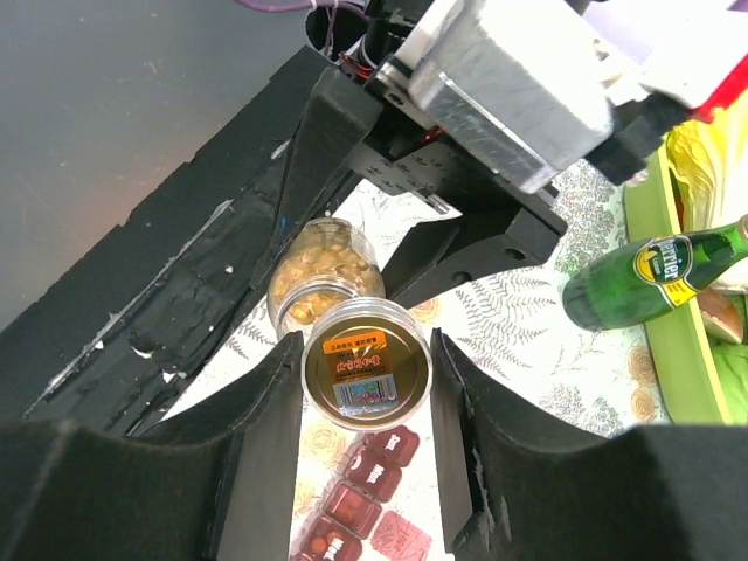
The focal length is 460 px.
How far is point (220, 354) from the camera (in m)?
0.362
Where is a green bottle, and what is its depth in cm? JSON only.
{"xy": [650, 277], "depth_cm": 35.2}
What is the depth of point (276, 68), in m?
0.464
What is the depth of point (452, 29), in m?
0.093
